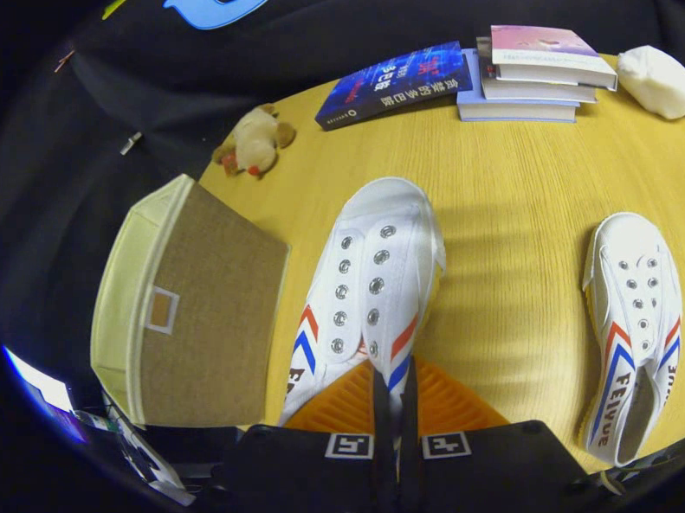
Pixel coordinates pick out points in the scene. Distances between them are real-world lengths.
range the point at (363,420) to the point at (378,271): 85 mm
distance camera to the point at (589,336): 156 mm
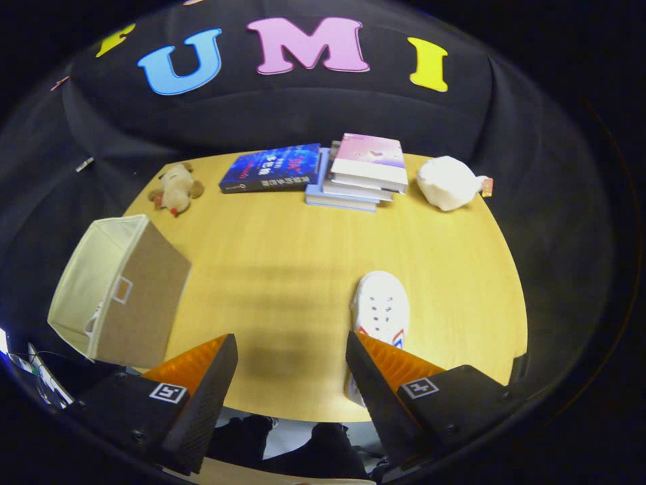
range the point at (361,254) to the point at (269,355): 260 mm
distance camera to the point at (361,254): 415 mm
